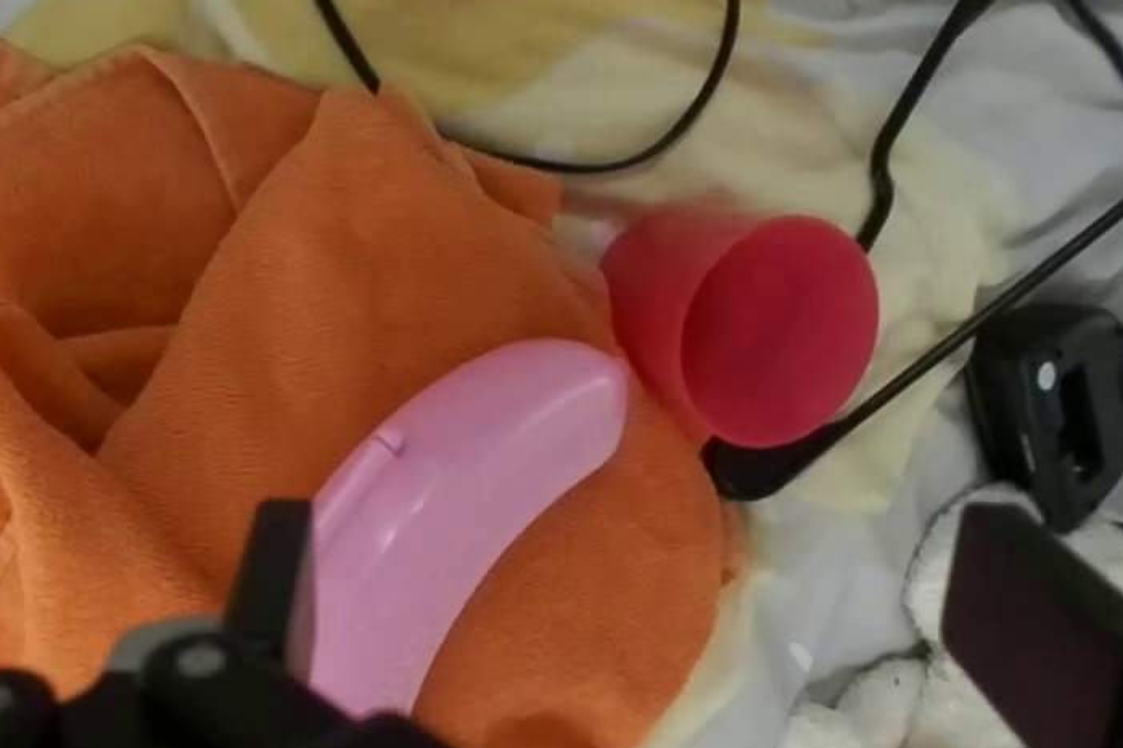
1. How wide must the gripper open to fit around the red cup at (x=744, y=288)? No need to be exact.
3 inches
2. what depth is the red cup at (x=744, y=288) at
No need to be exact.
15 inches
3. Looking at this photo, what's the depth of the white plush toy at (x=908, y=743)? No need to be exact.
22 inches
